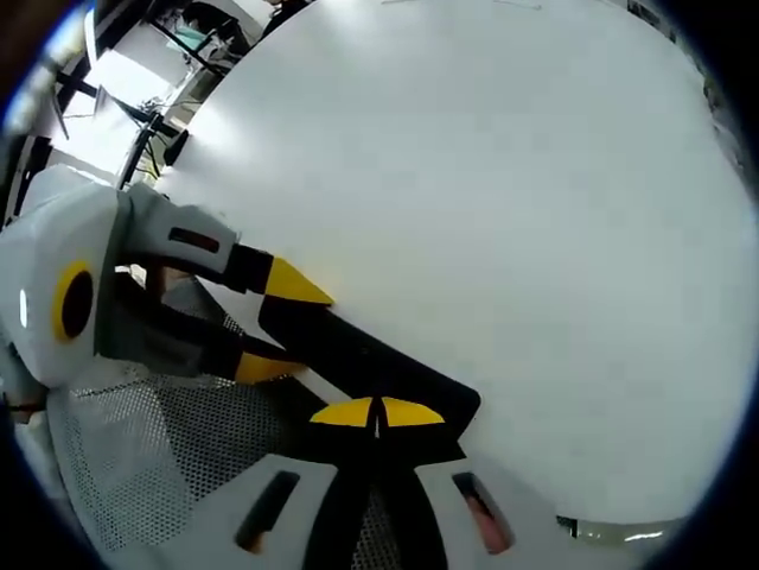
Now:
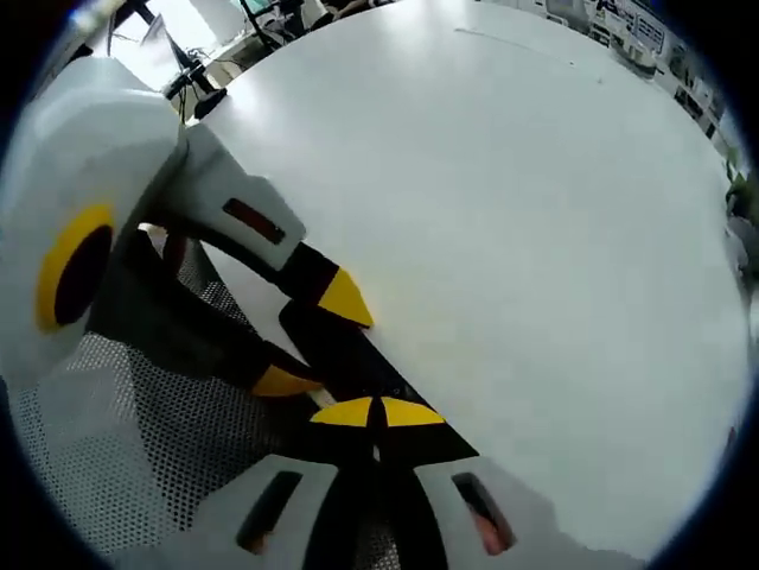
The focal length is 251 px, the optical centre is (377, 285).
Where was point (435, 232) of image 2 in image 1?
[394, 203]
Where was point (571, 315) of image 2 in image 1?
[559, 250]
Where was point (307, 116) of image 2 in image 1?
[261, 132]
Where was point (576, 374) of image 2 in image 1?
[582, 314]
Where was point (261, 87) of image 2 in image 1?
[216, 116]
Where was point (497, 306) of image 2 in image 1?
[473, 260]
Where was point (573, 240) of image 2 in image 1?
[543, 169]
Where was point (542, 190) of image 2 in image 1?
[497, 128]
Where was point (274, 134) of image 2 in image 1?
[236, 158]
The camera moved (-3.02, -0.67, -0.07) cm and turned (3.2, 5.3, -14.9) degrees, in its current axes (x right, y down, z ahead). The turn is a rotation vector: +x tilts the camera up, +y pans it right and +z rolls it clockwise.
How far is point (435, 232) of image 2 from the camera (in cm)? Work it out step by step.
Same point in image 1: (394, 203)
Lens distortion: small
Corrected for the turn = (394, 203) rotated by (-3.2, -5.3, 14.9) degrees = (389, 222)
Disparity in x = 389 - 435 = -46 px
Pixels from centre = 389 - 377 = 12 px
Depth = (focal length · move right - pixels from centre · move ahead) / disparity = (251 · (-3.02) - 12 · (-0.07)) / (-46) = (-758.02 - (-0.84)) / (-46) = -757.18 / (-46) = 16.5 cm
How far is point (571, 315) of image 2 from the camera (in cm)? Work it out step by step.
Same point in image 1: (559, 250)
Lens distortion: too large to triangulate
Depth by eye ≈ 12.5 cm
